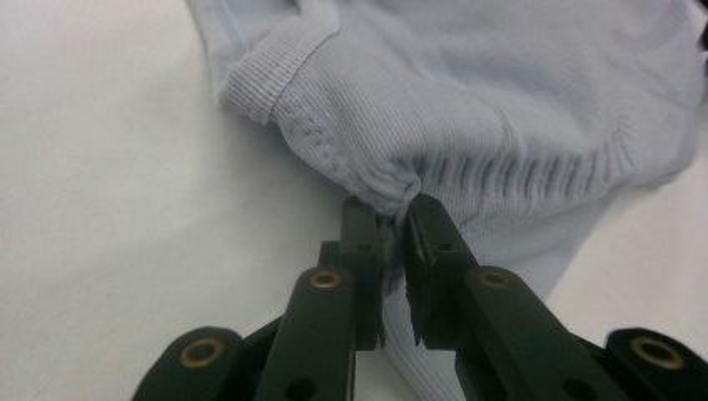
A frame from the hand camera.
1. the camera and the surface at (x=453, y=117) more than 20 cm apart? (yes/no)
No.
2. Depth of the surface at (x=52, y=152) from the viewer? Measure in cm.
10.2 cm.
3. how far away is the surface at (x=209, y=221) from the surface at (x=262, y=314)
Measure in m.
0.033 m.
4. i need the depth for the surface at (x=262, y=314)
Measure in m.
0.107 m.
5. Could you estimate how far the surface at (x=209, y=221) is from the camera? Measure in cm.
11.1 cm.
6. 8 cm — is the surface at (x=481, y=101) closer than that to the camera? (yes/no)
No.
